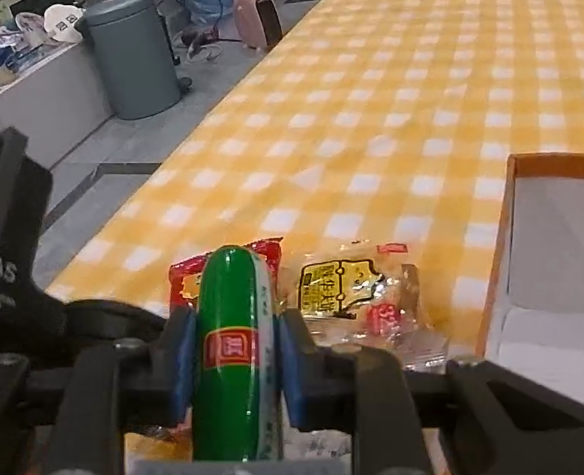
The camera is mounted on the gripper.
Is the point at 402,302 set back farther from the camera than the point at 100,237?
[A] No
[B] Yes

[A]

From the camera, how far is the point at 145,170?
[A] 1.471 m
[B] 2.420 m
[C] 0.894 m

[A]

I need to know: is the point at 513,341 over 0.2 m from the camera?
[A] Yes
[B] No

[A]

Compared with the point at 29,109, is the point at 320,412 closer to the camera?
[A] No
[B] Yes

[B]

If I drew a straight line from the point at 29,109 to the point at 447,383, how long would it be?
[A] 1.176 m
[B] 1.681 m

[B]

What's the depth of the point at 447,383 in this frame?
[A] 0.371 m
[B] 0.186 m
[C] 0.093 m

[C]

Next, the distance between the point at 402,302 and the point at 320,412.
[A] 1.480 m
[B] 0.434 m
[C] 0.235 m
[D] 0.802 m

[C]

